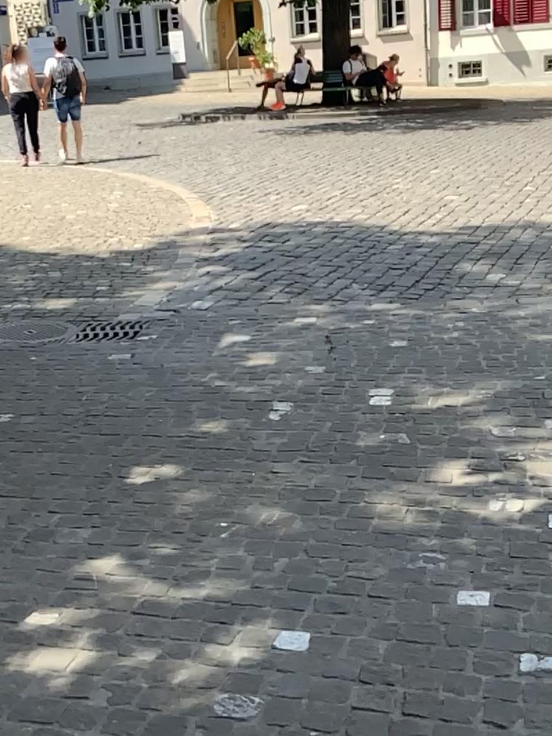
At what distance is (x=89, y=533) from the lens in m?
3.54

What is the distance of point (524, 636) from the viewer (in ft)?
9.29

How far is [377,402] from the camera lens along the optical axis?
15.3 feet

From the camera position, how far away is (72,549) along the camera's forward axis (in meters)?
3.42

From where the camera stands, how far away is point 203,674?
270 centimetres

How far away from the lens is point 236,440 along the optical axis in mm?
4294

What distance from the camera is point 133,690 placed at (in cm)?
264

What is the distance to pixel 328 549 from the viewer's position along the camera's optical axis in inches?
133

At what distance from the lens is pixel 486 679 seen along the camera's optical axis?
2.64 meters

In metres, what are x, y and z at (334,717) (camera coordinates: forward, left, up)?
(2.51, -0.13, -0.75)
